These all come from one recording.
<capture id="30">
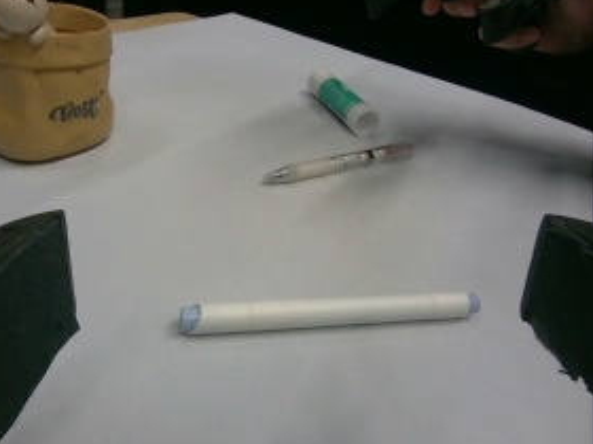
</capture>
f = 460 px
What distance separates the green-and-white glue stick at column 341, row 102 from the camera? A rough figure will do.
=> The camera is 405 millimetres from the green-and-white glue stick at column 341, row 102.
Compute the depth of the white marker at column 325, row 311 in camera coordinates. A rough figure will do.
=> It's 208 millimetres away.
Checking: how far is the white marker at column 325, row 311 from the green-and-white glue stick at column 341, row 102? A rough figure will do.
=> It comes to 245 millimetres.
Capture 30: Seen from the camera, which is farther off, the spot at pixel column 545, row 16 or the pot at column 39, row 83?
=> The farther one is the spot at pixel column 545, row 16.
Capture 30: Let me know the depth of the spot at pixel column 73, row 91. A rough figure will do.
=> It's 256 millimetres away.
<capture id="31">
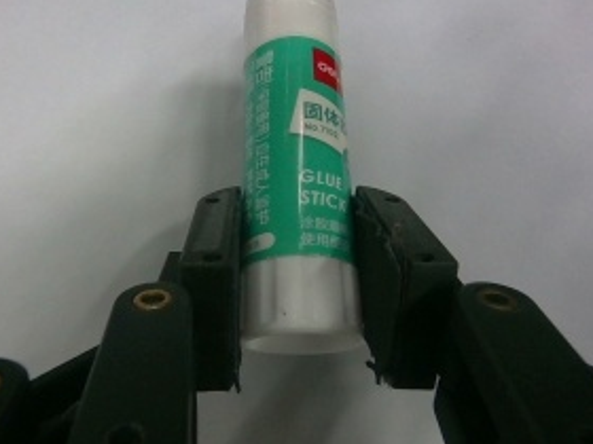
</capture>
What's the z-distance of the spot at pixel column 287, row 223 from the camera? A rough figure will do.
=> The depth is 81 millimetres.
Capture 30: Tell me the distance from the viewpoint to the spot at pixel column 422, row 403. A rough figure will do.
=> Close to 193 millimetres.
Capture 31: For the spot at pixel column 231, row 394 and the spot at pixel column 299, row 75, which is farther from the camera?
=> That would be the spot at pixel column 231, row 394.
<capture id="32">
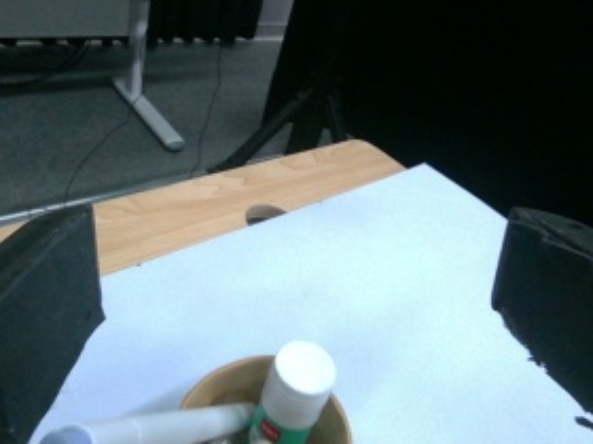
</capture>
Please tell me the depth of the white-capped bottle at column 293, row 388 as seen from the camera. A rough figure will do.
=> Approximately 175 millimetres.
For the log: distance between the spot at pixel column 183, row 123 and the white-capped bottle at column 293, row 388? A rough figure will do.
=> Close to 1681 millimetres.
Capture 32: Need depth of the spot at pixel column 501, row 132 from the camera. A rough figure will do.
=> Roughly 1145 millimetres.
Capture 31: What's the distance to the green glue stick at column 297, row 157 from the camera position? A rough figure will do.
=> The green glue stick at column 297, row 157 sits about 85 millimetres away.
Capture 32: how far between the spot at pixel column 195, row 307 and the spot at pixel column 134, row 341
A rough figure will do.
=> They're about 50 millimetres apart.
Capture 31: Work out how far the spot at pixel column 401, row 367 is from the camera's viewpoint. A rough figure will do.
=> Close to 77 millimetres.
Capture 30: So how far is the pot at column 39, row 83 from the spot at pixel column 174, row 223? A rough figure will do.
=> It comes to 108 millimetres.
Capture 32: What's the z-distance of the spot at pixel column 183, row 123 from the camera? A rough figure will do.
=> Around 1736 millimetres.
